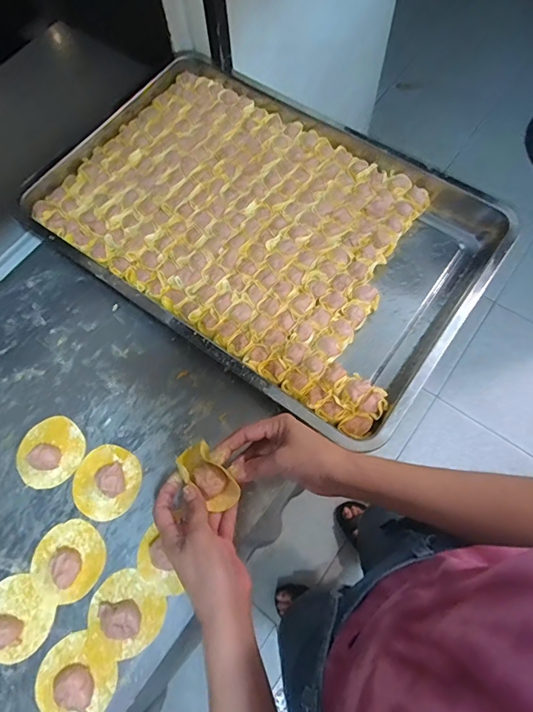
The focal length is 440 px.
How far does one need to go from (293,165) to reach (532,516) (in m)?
0.52

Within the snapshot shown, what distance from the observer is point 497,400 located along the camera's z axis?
131.9 cm

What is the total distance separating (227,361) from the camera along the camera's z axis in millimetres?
511

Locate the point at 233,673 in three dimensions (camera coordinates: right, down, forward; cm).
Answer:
(-2.4, 23.4, 32.5)

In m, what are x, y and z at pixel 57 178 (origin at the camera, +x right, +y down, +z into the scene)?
(-0.303, -0.257, 0.643)

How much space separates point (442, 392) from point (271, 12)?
1.14 meters

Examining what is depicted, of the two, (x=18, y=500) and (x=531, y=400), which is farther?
(x=531, y=400)

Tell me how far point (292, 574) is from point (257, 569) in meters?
0.10

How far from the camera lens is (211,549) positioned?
0.38 meters

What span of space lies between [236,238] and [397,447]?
98.5 cm

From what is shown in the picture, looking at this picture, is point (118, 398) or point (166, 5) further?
point (166, 5)

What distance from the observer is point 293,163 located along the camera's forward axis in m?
0.63

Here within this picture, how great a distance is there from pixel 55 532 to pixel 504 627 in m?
0.46

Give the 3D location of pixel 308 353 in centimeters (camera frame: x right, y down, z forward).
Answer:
(5.0, -0.3, 52.6)

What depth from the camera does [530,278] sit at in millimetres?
1445

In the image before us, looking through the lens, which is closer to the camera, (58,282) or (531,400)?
(58,282)

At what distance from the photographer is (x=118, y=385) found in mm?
560

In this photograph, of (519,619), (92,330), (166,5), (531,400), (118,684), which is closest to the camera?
(519,619)

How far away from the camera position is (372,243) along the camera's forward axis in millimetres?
581

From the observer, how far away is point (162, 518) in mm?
419

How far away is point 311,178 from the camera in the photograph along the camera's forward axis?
2.058ft

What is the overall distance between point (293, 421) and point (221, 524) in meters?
0.12

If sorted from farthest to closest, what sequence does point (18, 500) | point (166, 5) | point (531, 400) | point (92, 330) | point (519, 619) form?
point (531, 400), point (166, 5), point (92, 330), point (18, 500), point (519, 619)
